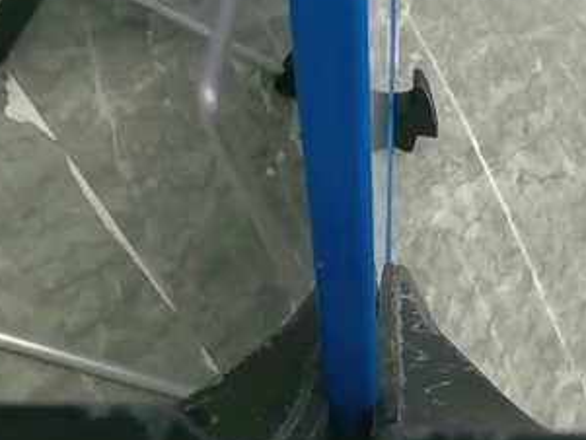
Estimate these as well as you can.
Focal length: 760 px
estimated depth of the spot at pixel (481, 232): 35 cm.
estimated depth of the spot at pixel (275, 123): 32 cm.
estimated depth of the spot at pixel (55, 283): 24 cm.
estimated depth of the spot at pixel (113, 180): 27 cm.
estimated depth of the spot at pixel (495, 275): 34 cm.
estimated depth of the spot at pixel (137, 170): 28 cm.
